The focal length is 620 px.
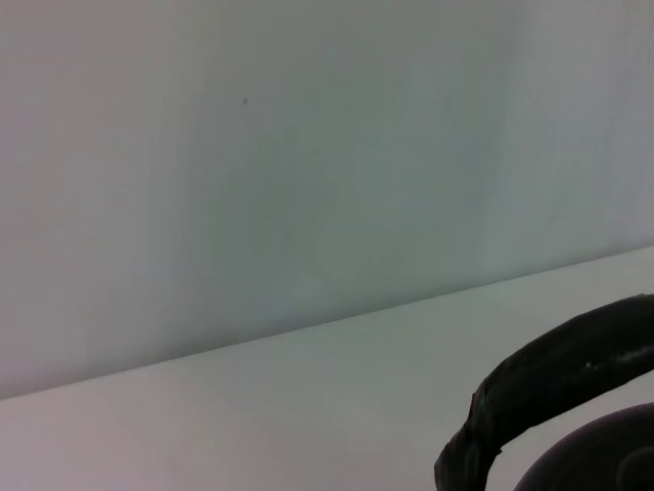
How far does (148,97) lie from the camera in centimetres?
33.6

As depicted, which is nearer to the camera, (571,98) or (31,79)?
(31,79)

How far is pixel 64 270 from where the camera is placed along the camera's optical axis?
1.151 ft

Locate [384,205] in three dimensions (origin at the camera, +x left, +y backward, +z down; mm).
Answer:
(-49, -467, -33)

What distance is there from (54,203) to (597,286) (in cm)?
47.5

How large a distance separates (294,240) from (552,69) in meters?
0.263

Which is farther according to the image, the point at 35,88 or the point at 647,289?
the point at 647,289

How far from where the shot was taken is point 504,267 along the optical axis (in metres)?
0.589

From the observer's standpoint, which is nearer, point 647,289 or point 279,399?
point 279,399

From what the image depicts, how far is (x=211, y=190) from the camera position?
0.380 metres

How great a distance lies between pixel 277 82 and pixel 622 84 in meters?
0.367

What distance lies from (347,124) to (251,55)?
8.7 cm

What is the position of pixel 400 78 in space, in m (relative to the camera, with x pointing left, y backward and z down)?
(-0.055, -0.427, -0.116)

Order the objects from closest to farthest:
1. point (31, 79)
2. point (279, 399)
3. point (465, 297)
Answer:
point (31, 79)
point (279, 399)
point (465, 297)

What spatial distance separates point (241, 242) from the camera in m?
0.409

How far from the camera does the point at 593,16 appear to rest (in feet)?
1.686

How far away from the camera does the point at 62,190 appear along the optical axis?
33.2cm

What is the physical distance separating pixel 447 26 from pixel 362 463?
11.52 inches

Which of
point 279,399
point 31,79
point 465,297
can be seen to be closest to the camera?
point 31,79

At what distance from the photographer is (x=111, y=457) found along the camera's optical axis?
12.10 inches

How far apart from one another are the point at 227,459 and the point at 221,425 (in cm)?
2.8

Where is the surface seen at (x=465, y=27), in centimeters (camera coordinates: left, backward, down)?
(-10.2, -44.1, -15.6)

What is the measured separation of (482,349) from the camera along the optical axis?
1.475 ft
